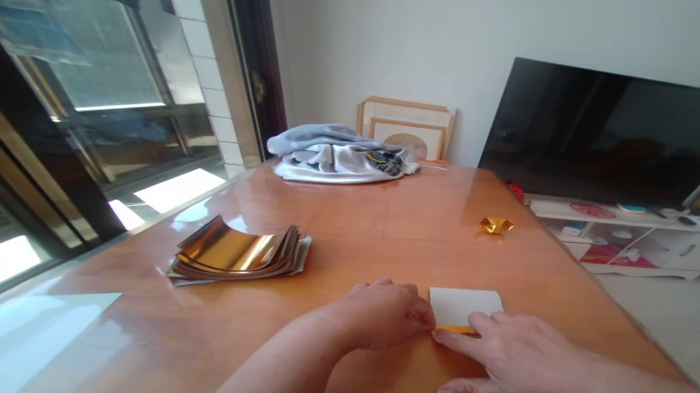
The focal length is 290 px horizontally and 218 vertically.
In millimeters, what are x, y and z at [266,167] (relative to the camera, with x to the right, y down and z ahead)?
(-355, -165, 1511)

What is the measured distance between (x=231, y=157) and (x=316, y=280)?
4.472 feet

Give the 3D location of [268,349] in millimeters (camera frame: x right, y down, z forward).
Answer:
(-60, 150, 214)

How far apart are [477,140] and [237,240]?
1.269 metres

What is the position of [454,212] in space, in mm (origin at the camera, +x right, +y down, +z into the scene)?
(260, 48, 684)

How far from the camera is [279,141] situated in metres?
1.031

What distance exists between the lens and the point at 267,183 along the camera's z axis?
1537 millimetres

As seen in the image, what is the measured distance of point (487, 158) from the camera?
6827mm

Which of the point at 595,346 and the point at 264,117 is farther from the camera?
the point at 264,117

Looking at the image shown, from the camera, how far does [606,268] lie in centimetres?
143.8

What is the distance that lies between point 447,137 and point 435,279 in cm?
131.8

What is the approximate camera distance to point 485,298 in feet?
1.161

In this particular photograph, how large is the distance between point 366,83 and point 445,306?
1559 mm

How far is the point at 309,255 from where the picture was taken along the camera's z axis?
1.611ft

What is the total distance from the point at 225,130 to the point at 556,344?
1.608 m

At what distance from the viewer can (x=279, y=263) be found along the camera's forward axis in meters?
0.414

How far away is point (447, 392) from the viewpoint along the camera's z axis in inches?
8.70

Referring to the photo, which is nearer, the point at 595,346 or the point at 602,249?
the point at 595,346

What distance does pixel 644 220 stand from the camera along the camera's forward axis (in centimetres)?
123.2

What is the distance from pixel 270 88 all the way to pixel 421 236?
1167 mm
